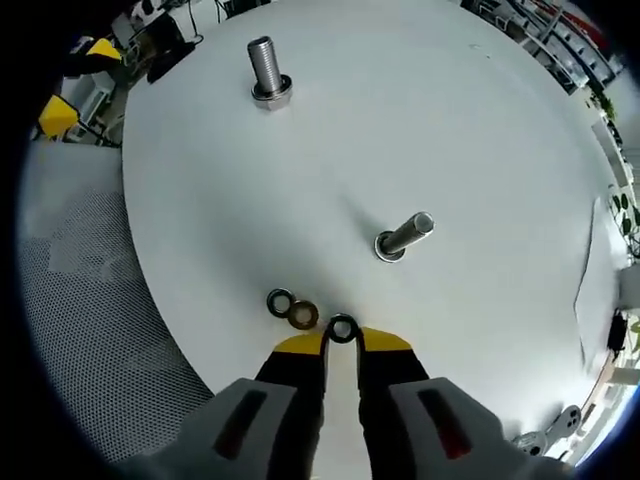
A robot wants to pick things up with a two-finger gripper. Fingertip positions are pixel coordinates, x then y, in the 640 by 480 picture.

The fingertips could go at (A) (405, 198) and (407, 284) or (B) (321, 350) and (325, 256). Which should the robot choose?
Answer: A

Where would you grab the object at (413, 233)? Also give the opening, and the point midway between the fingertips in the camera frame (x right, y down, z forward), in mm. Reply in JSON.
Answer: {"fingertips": [[379, 204], [421, 274]], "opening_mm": 41, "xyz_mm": [33, 0, 102]}

